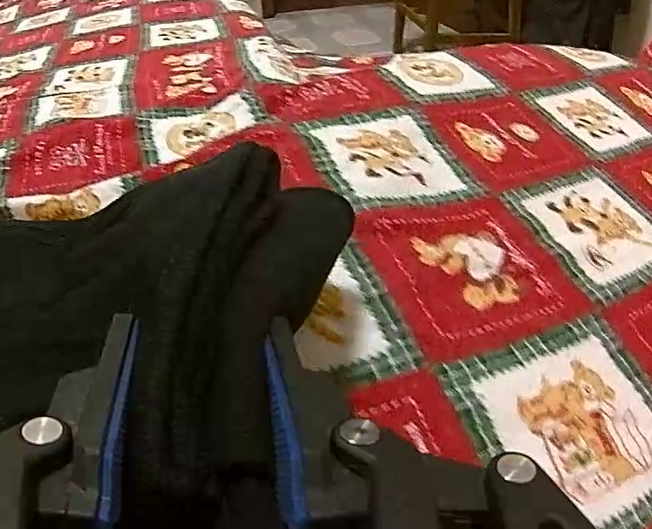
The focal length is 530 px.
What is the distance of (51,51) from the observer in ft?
1.645

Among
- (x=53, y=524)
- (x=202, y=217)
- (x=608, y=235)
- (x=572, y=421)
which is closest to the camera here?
(x=53, y=524)

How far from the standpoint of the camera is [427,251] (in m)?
0.250

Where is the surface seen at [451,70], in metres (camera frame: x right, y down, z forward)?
(0.108, -0.151, 0.401)

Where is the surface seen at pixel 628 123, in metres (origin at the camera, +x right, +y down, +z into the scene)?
(0.250, -0.099, 0.362)

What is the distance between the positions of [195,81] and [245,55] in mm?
67

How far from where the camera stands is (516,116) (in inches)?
14.26

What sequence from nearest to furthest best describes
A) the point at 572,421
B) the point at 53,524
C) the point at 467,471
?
the point at 53,524
the point at 467,471
the point at 572,421

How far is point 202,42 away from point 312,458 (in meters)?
0.513

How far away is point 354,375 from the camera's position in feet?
0.633

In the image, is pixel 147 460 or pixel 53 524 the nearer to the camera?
pixel 53 524

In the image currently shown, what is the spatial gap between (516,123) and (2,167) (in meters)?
0.372

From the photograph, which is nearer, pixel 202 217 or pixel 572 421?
pixel 202 217

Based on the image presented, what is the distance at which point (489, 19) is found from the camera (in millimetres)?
1913

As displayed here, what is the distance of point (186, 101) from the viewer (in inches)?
15.42

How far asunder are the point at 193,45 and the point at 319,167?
0.973 ft

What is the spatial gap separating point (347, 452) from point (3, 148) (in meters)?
0.384

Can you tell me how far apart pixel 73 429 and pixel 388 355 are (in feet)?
0.463

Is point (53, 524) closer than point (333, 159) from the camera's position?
Yes

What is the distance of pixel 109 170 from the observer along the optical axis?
32.0cm

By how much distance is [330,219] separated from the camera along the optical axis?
6.29 inches

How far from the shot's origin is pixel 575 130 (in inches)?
13.84

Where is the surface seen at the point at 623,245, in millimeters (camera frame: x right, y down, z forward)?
(168, -4, 261)
